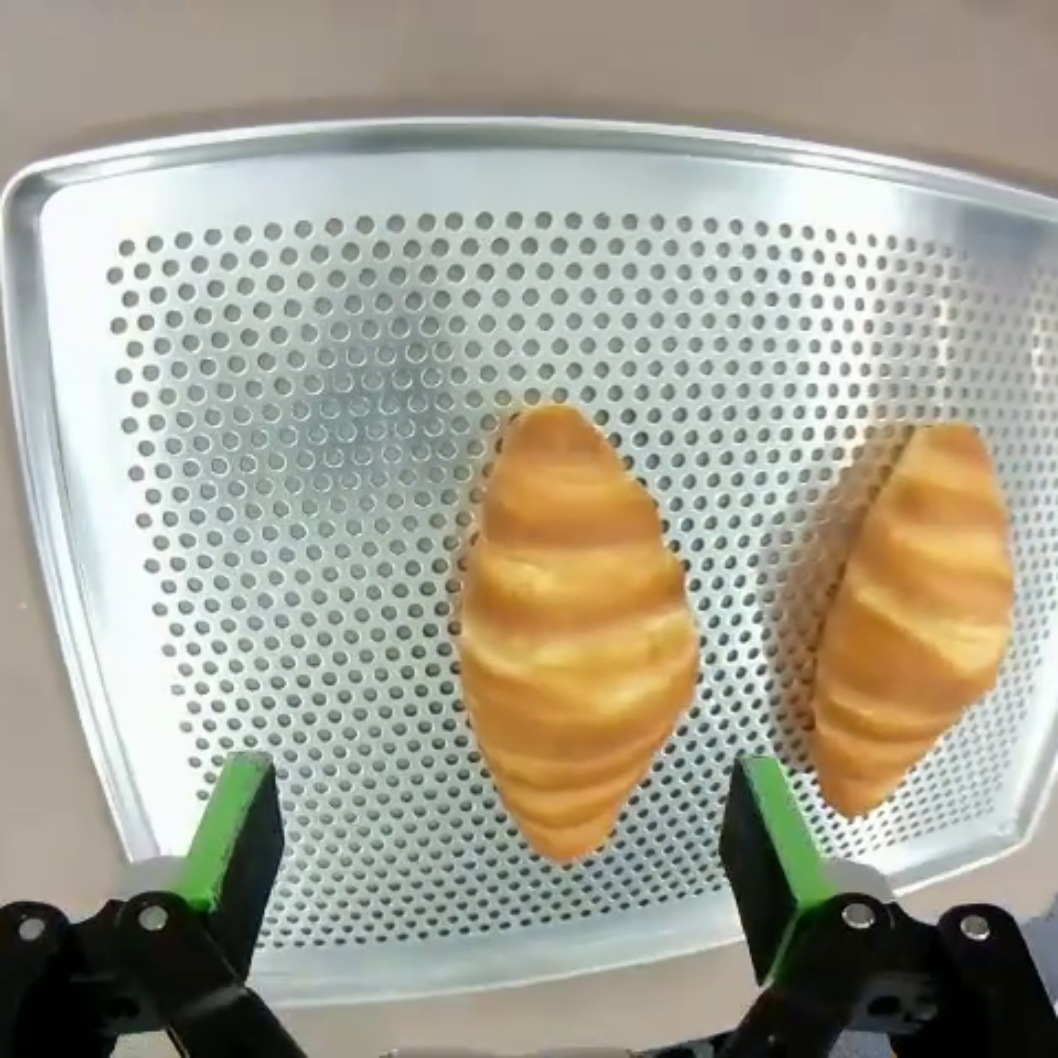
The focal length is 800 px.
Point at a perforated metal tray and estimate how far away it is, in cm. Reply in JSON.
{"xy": [278, 331], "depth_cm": 20.4}
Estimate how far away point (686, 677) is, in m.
0.216
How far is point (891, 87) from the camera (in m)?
0.204
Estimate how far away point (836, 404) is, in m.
0.237
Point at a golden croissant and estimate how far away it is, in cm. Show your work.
Location: (578, 638)
Endpoints: (459, 633), (697, 633)
Size in pixels = 697 − 459 = 238 px
Physical size ≈ 6.5 cm
Distance = focal length × physical size ÷ size in pixels = 800 × 6.5 ÷ 238 = 21.8 cm
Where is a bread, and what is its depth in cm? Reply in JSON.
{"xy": [915, 633], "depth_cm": 22.2}
